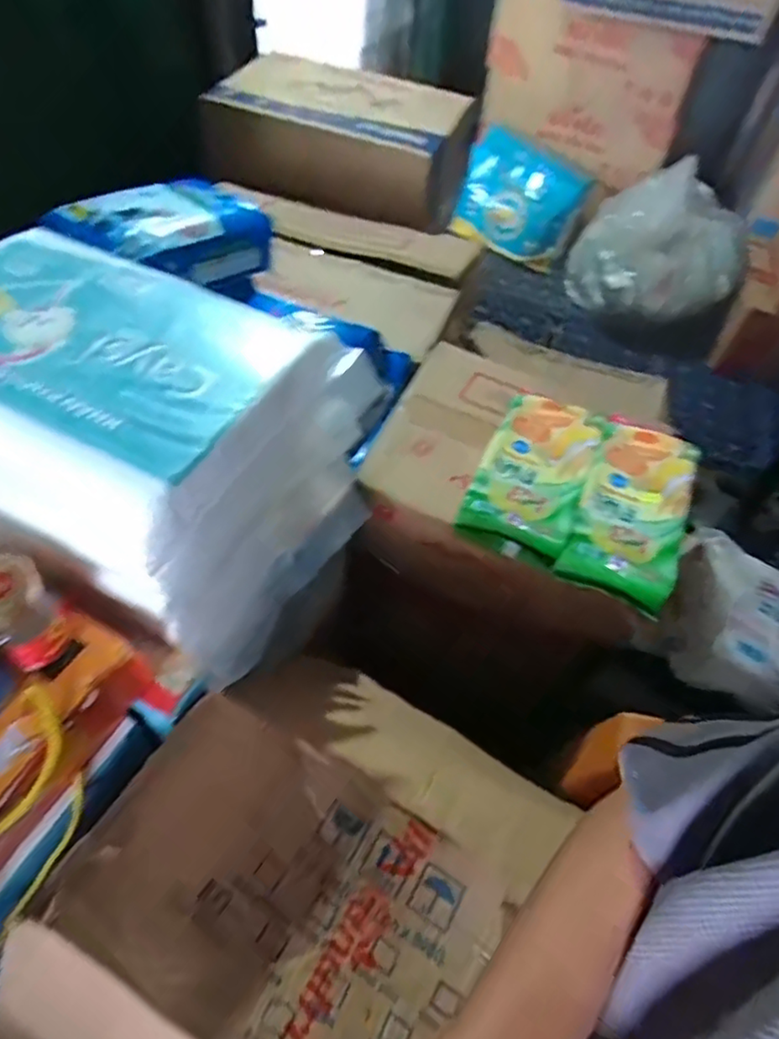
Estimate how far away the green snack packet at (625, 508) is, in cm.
66.3
